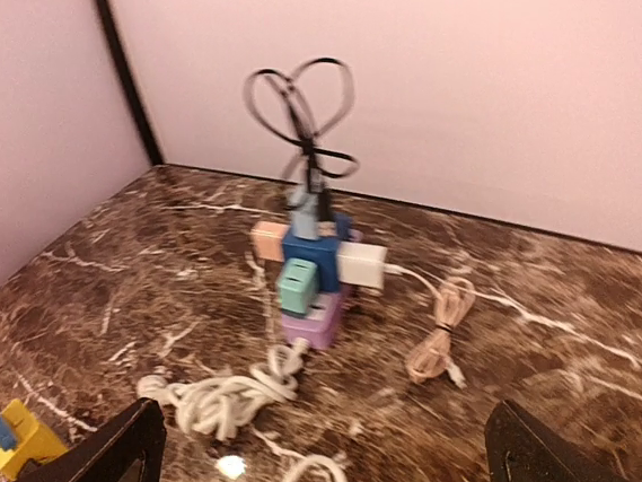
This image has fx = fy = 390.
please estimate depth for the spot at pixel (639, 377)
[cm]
approx. 26.8 cm
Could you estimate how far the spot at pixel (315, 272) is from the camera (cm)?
approx. 37.1 cm
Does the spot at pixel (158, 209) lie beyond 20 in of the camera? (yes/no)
yes
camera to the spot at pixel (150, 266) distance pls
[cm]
approx. 54.1 cm
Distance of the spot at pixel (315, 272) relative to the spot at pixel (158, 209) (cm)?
approx. 44.1 cm
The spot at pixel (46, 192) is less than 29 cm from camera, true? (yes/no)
no
